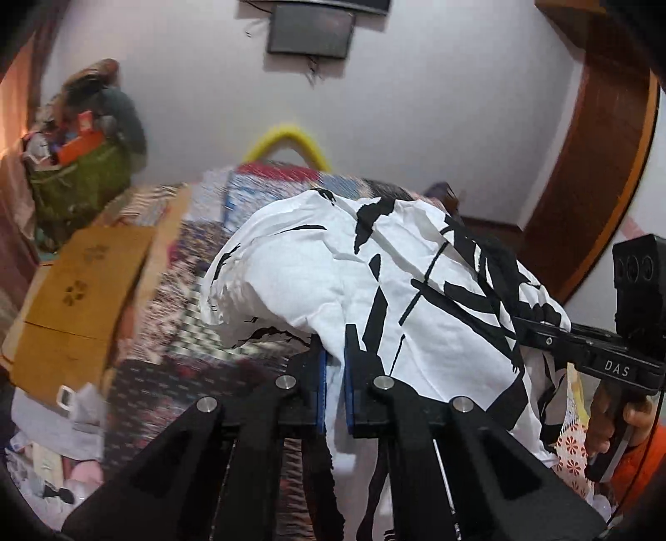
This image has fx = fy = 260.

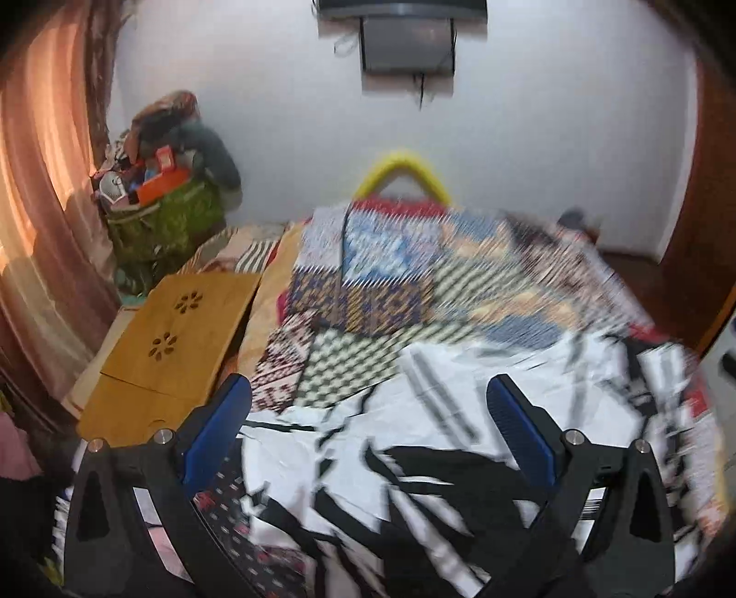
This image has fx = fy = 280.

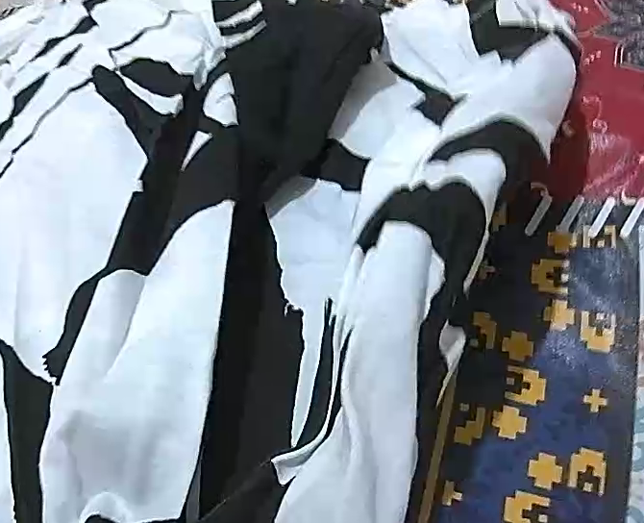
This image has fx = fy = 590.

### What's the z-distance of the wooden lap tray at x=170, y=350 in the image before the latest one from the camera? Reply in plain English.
Somewhere near 46.0 cm.

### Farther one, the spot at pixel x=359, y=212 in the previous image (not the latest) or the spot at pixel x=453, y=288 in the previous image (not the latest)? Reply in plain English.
The spot at pixel x=359, y=212 in the previous image (not the latest) is further.

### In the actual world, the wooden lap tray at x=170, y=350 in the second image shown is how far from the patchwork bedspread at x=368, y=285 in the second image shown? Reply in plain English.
About 42.5 cm apart.

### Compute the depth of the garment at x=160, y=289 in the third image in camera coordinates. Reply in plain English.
It's 13.0 cm away.

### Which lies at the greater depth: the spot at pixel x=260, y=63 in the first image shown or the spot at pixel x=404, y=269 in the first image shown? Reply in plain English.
It's the spot at pixel x=260, y=63 in the first image shown.

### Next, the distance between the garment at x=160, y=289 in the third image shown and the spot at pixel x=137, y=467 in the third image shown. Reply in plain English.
Around 4.2 cm.

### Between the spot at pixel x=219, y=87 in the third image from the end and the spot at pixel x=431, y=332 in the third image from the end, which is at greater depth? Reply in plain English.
I think the spot at pixel x=219, y=87 in the third image from the end.

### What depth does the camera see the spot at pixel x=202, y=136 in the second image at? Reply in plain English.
It's 100.9 cm away.

